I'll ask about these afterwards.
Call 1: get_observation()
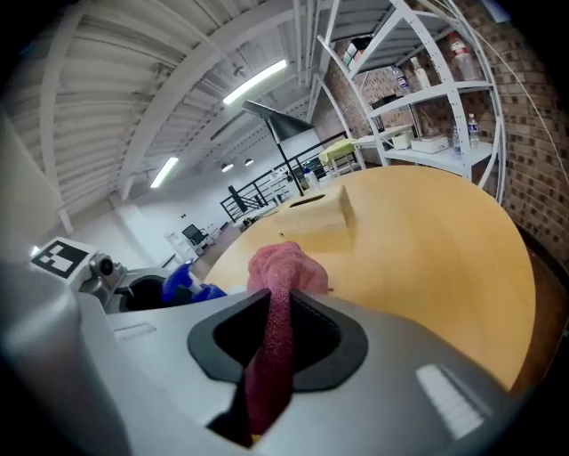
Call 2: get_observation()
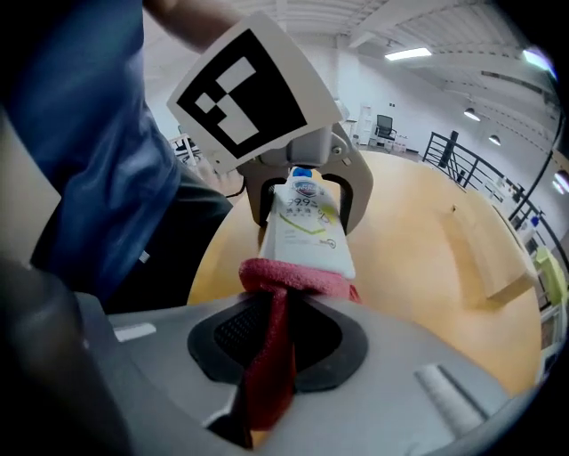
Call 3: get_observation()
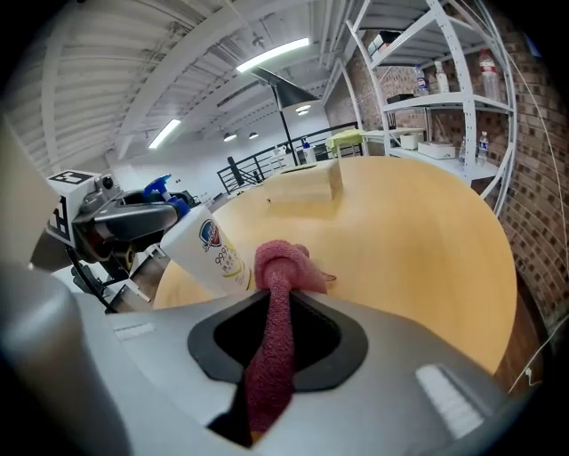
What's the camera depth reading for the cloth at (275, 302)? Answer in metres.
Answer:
0.09 m.
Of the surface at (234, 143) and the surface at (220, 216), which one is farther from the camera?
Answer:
The surface at (234, 143).
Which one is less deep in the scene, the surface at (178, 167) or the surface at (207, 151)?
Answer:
The surface at (178, 167).
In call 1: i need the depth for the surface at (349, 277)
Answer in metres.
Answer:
0.22 m.
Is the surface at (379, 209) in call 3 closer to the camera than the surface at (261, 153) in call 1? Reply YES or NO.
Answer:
YES.
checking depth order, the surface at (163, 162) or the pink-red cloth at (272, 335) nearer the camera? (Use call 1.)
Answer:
The pink-red cloth at (272, 335).
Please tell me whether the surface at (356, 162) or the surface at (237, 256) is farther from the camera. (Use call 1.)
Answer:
The surface at (356, 162).
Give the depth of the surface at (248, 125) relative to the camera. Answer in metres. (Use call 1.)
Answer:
3.87 m.
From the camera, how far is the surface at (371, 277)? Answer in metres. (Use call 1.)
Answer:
0.19 m.
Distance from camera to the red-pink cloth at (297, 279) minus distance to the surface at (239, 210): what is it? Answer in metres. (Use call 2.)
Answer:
-0.14 m.
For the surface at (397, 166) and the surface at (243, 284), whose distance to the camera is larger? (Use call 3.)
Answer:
The surface at (397, 166).
